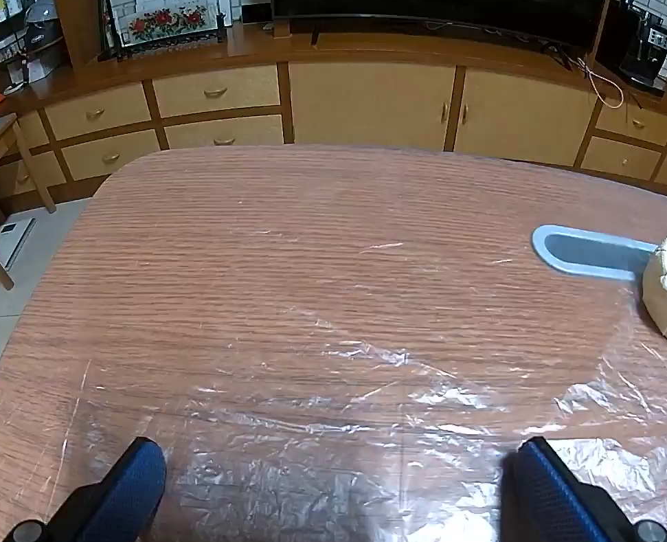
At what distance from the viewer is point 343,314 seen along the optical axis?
0.132m

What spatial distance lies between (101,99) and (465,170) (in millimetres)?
1477

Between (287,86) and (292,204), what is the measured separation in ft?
4.178

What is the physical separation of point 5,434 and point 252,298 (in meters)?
0.098

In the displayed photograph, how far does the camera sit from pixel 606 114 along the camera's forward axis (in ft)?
4.294

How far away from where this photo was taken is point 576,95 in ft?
4.171

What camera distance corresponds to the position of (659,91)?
131.0 cm

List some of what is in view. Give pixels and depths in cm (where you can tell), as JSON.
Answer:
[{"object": "clear crumpled plastic sheet", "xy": [343, 431]}, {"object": "wooden table", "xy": [274, 211], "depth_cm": 16.7}, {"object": "grey-blue strip", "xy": [583, 253], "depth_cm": 15.6}]

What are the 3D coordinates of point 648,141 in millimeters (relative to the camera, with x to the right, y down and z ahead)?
(1318, -611, 1368)

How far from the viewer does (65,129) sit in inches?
50.87

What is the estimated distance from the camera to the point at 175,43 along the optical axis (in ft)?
4.364

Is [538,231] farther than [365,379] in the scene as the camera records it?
Yes

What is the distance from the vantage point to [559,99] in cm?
129.1

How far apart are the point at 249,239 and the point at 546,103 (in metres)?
1.536

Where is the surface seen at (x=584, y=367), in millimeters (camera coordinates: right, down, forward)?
(83, 29, 119)

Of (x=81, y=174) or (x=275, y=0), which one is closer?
(x=275, y=0)

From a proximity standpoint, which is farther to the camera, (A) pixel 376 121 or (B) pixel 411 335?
(A) pixel 376 121

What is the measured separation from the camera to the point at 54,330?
0.127 meters
